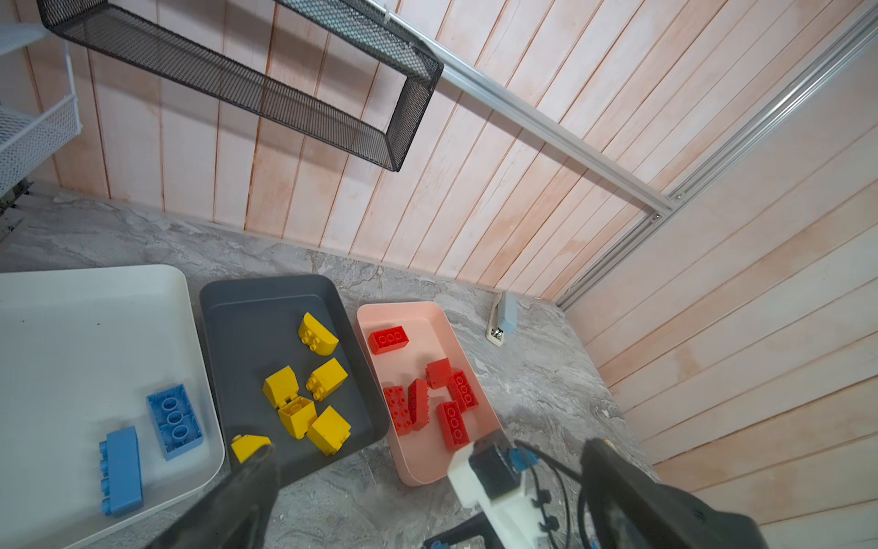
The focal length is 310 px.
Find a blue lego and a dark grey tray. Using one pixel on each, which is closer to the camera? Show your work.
Blue lego: pixel (175, 422), depth ≈ 32.9 cm
Dark grey tray: pixel (254, 311), depth ≈ 46.4 cm
Depths: 32.9 < 46.4
Answer: blue lego
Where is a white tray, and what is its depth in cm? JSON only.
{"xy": [99, 338], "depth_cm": 35.3}
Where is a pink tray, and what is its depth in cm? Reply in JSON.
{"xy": [422, 456], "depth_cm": 44.7}
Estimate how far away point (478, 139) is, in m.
0.58
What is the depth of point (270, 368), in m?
0.42
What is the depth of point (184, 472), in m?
0.32
